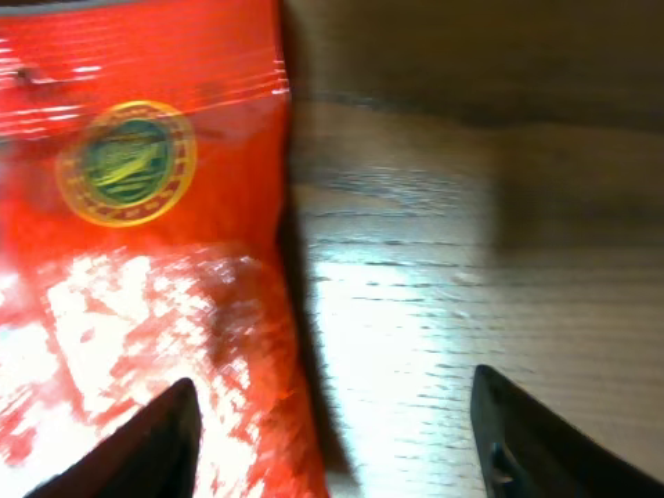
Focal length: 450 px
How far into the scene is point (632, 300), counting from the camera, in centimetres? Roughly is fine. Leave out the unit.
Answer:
11
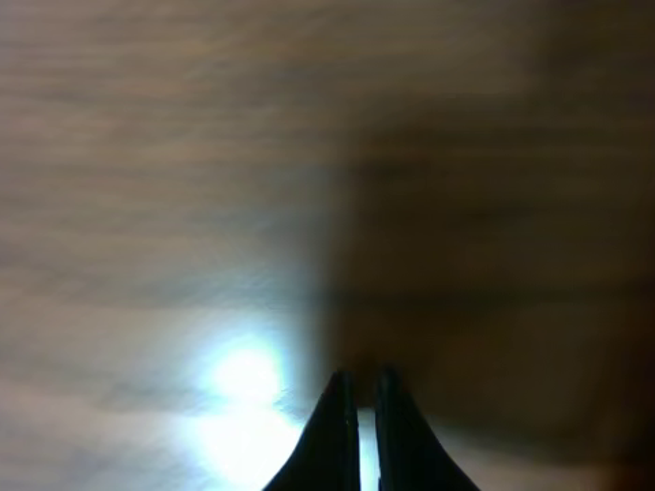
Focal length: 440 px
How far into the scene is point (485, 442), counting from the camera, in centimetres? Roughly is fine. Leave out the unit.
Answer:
9
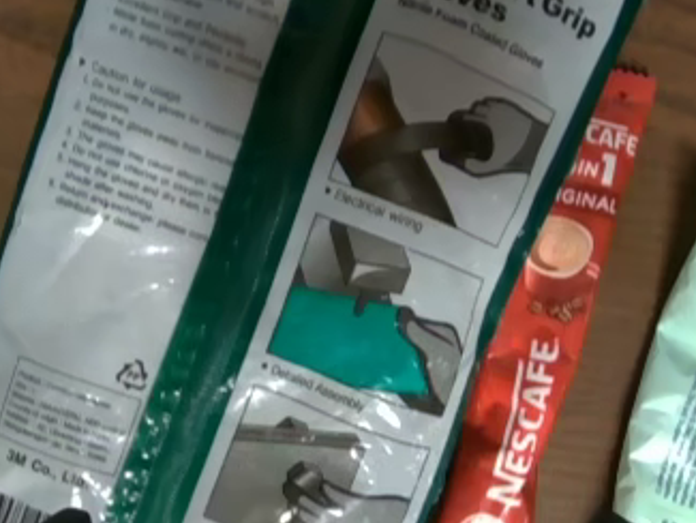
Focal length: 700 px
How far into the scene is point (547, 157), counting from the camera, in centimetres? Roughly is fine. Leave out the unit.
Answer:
19
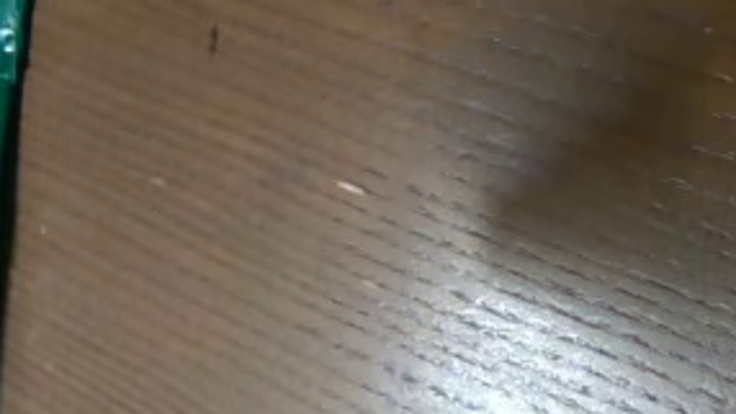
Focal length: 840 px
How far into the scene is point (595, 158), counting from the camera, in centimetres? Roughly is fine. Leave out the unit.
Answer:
13
